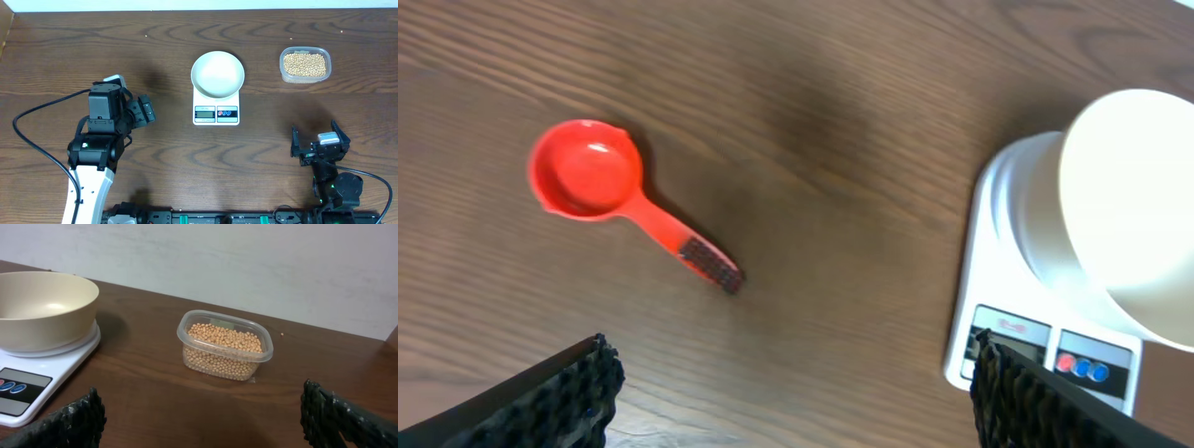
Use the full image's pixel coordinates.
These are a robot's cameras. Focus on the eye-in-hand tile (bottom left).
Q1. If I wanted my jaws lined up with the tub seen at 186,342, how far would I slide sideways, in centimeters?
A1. 1.8 centimeters left.

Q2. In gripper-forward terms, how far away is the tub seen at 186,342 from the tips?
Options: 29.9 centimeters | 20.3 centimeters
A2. 20.3 centimeters

